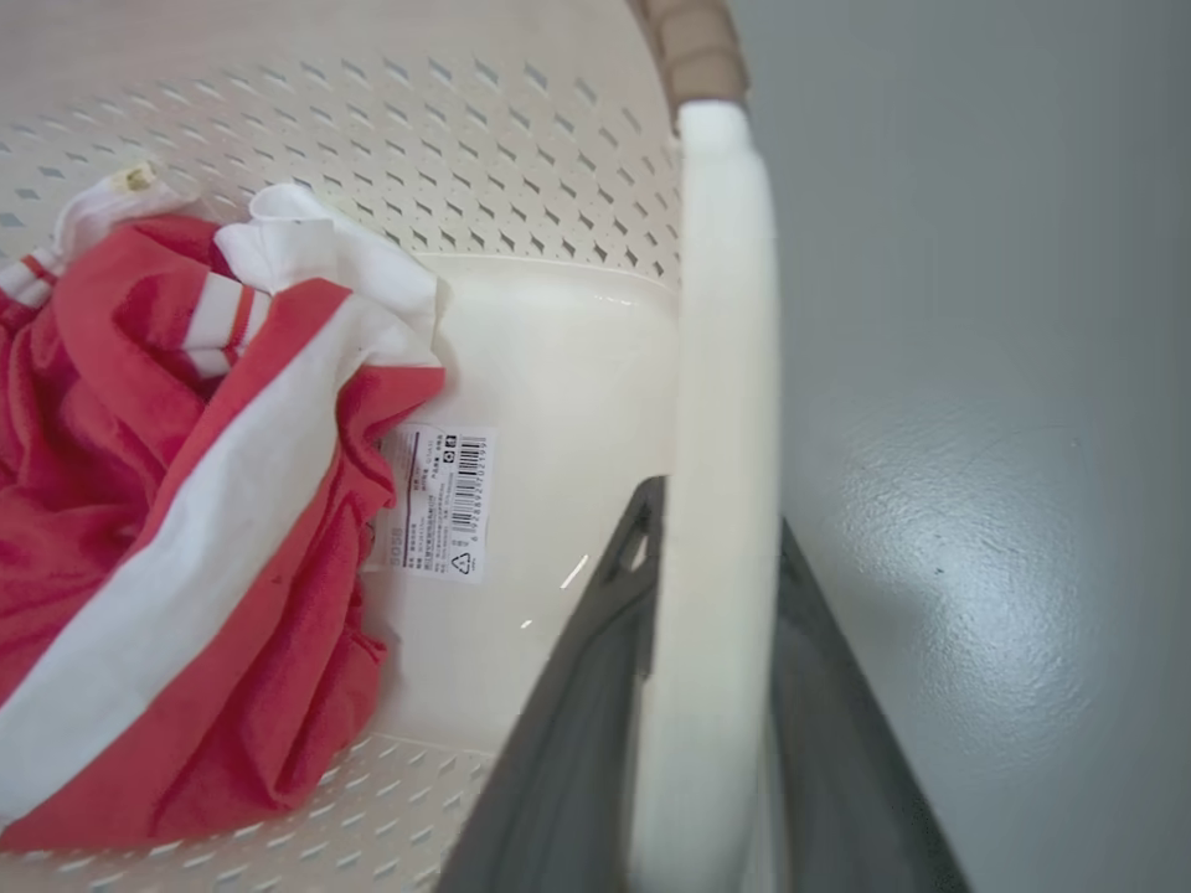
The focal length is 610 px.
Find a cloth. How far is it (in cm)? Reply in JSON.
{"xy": [135, 500], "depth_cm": 16.4}
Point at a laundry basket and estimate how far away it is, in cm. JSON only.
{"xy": [465, 115], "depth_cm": 15.3}
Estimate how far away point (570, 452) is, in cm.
22.9
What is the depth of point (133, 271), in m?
0.160
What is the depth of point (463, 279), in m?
0.231
